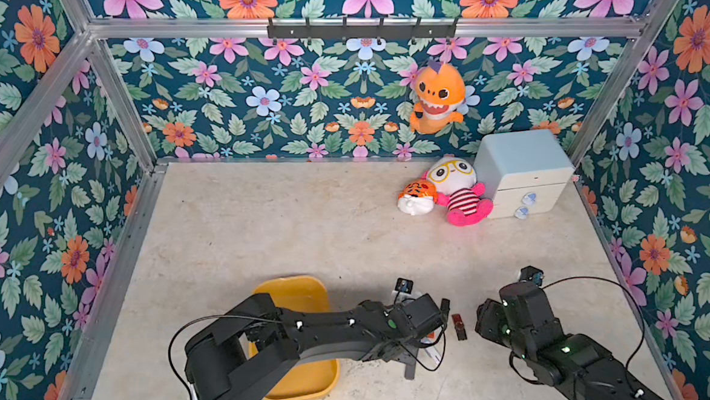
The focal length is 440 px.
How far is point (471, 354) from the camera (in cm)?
88.9
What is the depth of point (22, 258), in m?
0.80
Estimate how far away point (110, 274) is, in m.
1.07
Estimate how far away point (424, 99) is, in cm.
102.0
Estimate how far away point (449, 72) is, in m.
0.98
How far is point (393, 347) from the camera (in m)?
0.65
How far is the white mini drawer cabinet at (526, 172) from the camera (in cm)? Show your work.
Physical span ≈ 21.0 cm
Edge pixels: (513, 130), (538, 213)
Span in the image = √((538 − 513)² + (213 − 130)²) = 87 px
Distance from the camera = focal length × physical span / span in the image = 440 × 21.0 / 87 = 106.2 cm
